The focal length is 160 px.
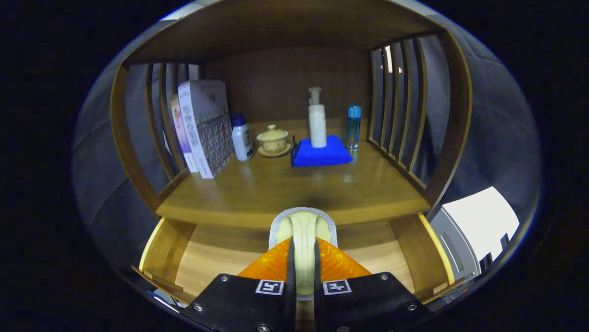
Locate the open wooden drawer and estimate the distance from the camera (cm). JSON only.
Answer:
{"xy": [214, 263], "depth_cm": 24.4}

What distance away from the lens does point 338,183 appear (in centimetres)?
29.1

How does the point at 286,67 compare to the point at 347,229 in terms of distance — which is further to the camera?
the point at 286,67

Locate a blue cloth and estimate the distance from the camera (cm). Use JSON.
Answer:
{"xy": [328, 155], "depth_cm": 36.2}

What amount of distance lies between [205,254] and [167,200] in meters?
0.157

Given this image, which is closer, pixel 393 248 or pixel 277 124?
pixel 393 248

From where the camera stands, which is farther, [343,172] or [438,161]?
[343,172]

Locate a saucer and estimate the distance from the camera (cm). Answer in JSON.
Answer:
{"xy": [272, 155], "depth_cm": 40.0}

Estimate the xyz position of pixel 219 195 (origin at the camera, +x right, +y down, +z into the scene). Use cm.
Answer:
(-14.4, 6.2, 28.1)

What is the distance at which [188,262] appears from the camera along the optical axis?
0.235 m

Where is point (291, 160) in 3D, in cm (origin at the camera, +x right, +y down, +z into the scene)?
(-0.7, -1.4, 37.3)

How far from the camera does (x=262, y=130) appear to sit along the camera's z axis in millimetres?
491

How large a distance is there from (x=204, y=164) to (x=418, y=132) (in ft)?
1.455

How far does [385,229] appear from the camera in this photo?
294 mm

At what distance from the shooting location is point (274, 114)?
0.465 meters

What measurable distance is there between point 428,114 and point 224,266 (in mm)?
1327

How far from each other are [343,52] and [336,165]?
388 mm

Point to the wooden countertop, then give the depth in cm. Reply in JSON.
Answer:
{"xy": [279, 192], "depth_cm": 27.9}

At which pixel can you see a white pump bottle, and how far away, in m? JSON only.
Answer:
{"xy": [317, 121], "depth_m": 0.392}

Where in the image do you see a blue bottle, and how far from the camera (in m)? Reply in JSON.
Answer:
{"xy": [353, 126], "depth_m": 0.382}

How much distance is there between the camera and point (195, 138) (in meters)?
0.284

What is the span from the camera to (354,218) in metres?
0.210

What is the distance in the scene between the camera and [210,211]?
0.788ft
